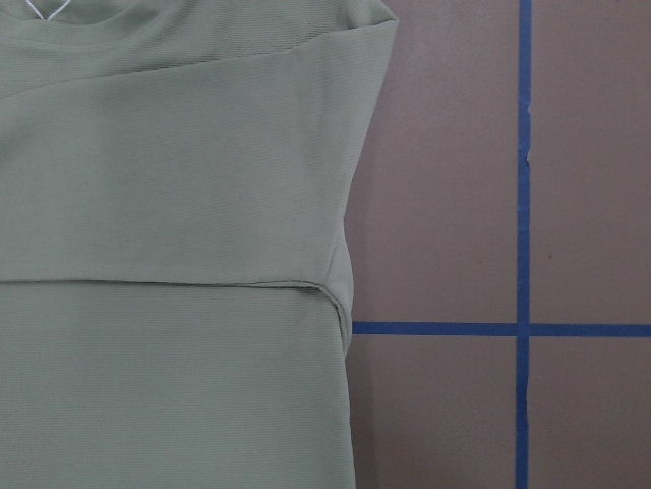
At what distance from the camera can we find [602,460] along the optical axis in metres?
0.36

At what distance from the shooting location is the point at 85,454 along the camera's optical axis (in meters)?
0.36

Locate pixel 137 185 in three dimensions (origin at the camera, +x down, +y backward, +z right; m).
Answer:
(-0.044, -0.366, -0.147)

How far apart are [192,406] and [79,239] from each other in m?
0.15

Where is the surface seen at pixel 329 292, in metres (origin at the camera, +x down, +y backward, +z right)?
(0.037, -0.349, 0.002)

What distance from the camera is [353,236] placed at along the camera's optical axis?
14.53 inches

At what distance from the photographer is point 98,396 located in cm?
35.7

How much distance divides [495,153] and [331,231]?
146mm

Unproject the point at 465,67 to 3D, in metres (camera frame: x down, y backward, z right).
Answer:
(-0.140, -0.376, 0.111)

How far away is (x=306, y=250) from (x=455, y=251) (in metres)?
0.12

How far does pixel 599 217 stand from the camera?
0.37m

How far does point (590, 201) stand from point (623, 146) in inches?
2.06

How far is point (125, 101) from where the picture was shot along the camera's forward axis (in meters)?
0.37

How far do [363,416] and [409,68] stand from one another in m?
0.28

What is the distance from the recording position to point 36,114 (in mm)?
369

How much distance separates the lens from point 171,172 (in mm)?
367

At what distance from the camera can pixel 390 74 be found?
376 millimetres

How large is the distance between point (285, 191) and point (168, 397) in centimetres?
18.1
